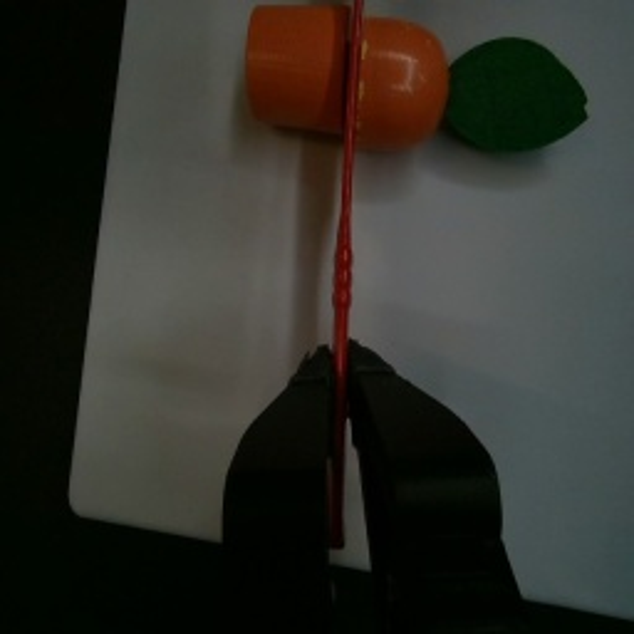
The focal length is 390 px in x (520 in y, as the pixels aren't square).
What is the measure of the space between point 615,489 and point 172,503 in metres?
0.176

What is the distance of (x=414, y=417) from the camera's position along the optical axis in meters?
0.088

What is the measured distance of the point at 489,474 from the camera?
0.072 m

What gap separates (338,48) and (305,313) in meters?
0.075

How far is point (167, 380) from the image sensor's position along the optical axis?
160 mm

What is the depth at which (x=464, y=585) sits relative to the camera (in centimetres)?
6.6

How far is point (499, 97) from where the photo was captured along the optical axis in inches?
5.97

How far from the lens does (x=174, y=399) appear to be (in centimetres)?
15.9

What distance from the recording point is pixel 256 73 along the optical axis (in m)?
0.142

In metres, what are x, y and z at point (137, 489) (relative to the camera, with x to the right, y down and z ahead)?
(-0.072, 0.052, 0.156)

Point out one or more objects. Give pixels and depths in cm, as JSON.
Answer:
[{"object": "carrot", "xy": [345, 70], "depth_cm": 13.9}]

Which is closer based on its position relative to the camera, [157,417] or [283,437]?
[283,437]

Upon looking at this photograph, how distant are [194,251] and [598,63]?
0.186 metres

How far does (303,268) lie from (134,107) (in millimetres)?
95

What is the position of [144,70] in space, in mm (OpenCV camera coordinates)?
(-78, -85, 176)

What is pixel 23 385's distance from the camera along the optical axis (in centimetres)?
16.3

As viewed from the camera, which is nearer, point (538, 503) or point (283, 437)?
point (283, 437)
